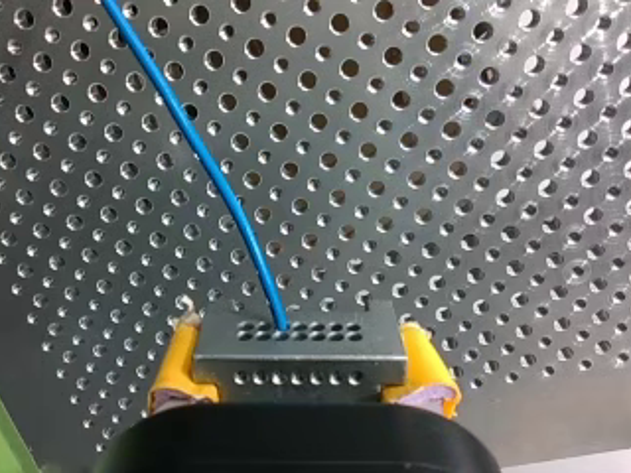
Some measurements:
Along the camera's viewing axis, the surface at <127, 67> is 28 cm out.
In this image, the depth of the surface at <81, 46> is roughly 28 cm.
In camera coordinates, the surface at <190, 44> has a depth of 28 cm.
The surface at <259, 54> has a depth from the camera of 28 cm.
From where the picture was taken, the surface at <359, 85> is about 28 cm away.
